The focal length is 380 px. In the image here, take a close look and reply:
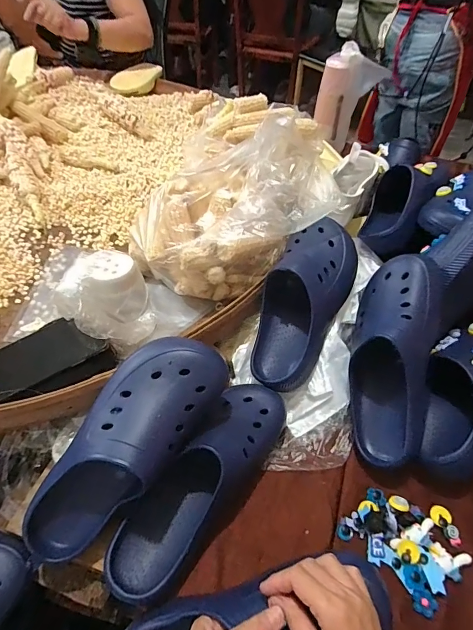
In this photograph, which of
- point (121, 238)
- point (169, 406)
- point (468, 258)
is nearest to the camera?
point (169, 406)

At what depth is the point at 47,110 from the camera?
107.0 cm

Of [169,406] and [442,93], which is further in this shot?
[442,93]

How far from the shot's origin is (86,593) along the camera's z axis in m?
0.45

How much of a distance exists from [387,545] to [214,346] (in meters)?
0.34

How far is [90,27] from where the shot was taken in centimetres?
111.2

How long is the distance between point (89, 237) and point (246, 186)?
36.6 cm

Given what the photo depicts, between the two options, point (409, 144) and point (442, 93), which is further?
point (442, 93)

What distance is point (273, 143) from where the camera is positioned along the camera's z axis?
0.60 metres

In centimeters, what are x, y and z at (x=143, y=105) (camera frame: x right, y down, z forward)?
(-28.2, -63.4, 114.7)

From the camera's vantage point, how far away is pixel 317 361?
0.57m

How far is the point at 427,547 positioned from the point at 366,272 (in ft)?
1.31

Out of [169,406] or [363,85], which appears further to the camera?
[363,85]

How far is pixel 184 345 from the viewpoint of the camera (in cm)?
45.9

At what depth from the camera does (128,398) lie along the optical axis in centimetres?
42.6

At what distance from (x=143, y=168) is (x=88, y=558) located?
0.77 meters

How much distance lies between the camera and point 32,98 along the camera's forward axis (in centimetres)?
107.2

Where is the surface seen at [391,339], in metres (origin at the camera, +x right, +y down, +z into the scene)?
(0.195, 0.031, 0.477)

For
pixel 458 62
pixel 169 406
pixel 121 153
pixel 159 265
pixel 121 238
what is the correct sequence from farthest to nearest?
1. pixel 458 62
2. pixel 121 153
3. pixel 121 238
4. pixel 159 265
5. pixel 169 406

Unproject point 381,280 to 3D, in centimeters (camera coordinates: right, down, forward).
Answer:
(21.3, -5.1, 55.8)

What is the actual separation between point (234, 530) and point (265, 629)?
0.15 meters

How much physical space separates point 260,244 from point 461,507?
0.46 metres

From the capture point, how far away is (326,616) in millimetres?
298
